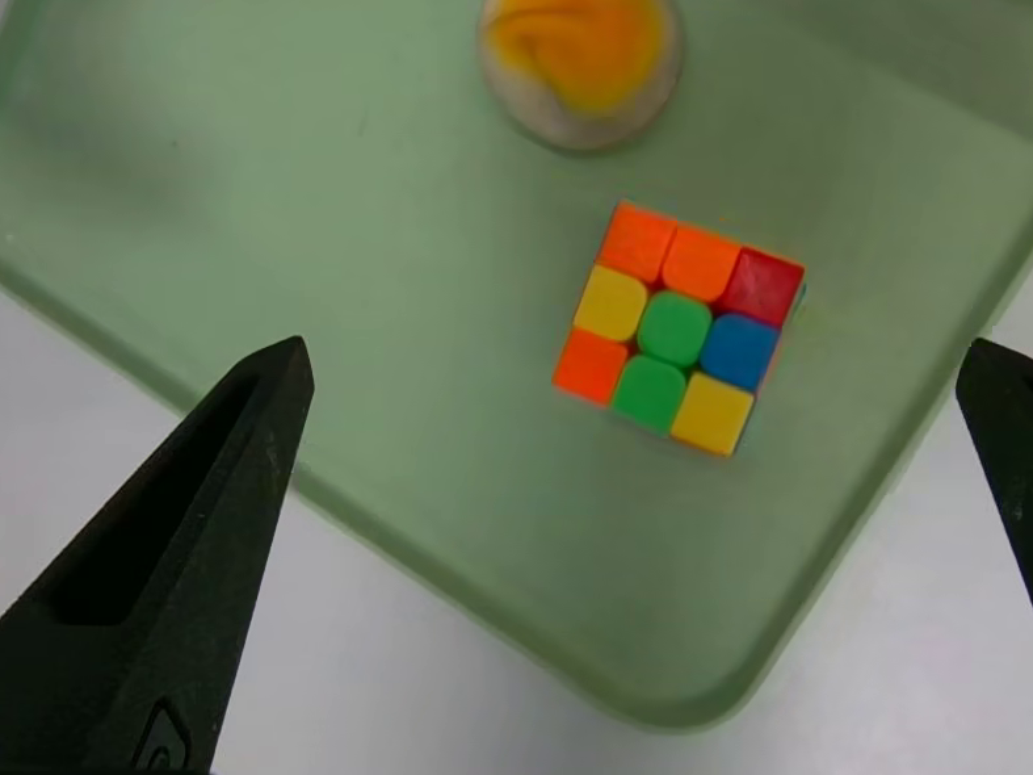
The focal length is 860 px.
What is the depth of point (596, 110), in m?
0.263
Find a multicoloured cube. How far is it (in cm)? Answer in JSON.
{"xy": [679, 326], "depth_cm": 23.5}
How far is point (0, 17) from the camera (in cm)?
35.5
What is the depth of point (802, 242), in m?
0.280
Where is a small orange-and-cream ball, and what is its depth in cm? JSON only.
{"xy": [576, 44], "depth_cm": 25.5}
